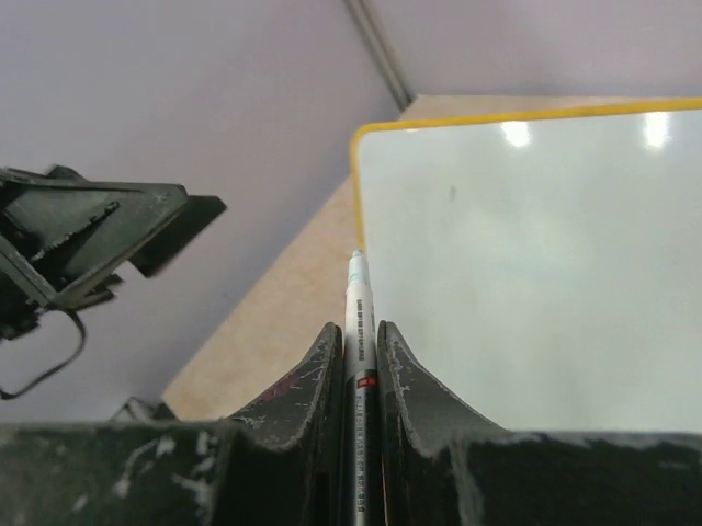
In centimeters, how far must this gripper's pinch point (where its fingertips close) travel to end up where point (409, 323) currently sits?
28.6

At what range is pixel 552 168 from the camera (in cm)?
30.6

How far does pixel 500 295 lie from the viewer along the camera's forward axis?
0.36 metres

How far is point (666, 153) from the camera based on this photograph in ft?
0.85

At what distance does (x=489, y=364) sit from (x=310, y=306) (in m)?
0.35

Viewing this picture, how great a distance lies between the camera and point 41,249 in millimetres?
250

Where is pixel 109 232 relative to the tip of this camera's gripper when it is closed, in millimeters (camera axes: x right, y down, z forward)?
(-129, -37, 103)

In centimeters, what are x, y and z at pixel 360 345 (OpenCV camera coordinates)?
(0.3, 2.1, 12.2)

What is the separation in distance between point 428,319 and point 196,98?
0.51 metres

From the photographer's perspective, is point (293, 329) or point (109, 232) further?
point (293, 329)

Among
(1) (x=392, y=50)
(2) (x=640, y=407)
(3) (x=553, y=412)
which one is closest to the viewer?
(2) (x=640, y=407)

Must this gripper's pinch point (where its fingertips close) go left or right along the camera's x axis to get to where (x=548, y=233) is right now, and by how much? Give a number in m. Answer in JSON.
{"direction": "right", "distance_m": 0.132}

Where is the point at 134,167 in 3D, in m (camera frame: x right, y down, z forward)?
(-0.304, -0.135, 0.682)

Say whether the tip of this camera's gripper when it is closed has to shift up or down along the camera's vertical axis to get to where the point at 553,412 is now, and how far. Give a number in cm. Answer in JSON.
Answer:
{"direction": "down", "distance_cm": 9.5}

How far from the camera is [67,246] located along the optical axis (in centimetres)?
25.1

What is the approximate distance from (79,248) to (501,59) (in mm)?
690

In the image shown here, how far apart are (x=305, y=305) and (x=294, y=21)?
464 mm

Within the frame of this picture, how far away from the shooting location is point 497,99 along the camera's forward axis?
2.572 ft

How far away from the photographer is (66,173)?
0.34 meters

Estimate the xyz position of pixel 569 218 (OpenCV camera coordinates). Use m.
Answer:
(0.145, -0.029, 0.307)

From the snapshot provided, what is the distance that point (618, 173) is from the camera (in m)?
0.28

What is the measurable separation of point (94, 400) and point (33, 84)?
44.4 centimetres

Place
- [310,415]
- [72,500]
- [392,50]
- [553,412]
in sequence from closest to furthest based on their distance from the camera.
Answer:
[72,500]
[310,415]
[553,412]
[392,50]

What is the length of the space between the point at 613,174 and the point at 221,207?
262mm

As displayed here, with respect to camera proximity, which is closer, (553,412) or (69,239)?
(69,239)

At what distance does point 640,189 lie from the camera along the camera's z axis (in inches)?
10.75

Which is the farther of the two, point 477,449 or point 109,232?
point 109,232
